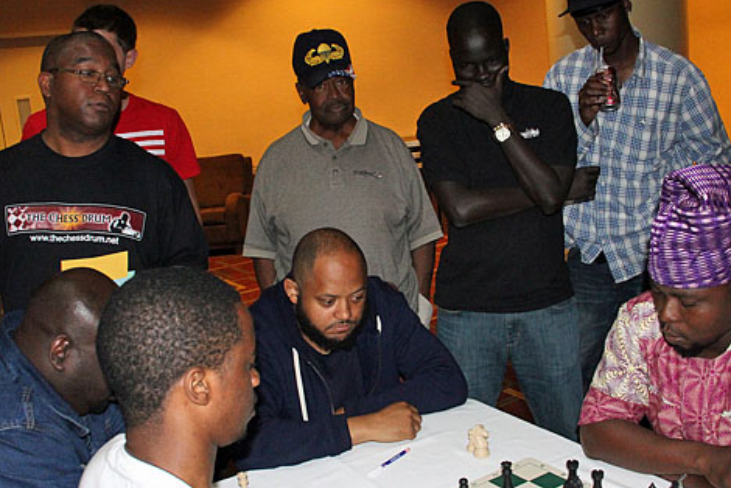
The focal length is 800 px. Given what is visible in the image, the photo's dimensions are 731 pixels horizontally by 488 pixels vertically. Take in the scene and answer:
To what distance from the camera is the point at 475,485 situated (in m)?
2.00

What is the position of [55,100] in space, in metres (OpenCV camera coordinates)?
(-0.97, -0.45, 2.51)

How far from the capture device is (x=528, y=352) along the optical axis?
2.89 m

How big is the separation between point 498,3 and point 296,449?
10.9 metres

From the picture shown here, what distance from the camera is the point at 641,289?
300cm

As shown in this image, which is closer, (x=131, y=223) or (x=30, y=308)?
(x=30, y=308)

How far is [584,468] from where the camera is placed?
2.05 metres

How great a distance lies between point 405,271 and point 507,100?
770mm

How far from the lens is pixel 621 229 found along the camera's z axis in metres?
3.00

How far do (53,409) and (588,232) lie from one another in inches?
82.4

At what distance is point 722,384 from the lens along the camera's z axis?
193 cm

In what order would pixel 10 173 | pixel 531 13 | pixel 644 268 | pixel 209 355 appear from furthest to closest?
pixel 531 13 → pixel 644 268 → pixel 10 173 → pixel 209 355

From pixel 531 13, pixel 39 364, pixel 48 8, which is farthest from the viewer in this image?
pixel 531 13

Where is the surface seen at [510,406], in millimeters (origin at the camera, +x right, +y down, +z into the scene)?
(820, 917, 4470)

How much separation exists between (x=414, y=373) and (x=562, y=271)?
711 millimetres

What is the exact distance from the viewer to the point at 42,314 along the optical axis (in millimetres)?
1761

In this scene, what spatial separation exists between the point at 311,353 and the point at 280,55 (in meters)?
8.70

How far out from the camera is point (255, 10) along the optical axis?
413 inches

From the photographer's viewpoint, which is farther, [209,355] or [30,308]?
[30,308]

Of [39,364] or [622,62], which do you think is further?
[622,62]

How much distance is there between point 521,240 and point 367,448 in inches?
40.1

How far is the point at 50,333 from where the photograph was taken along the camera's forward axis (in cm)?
175

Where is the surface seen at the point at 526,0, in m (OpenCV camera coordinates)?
(2.44, -3.68, 12.16)
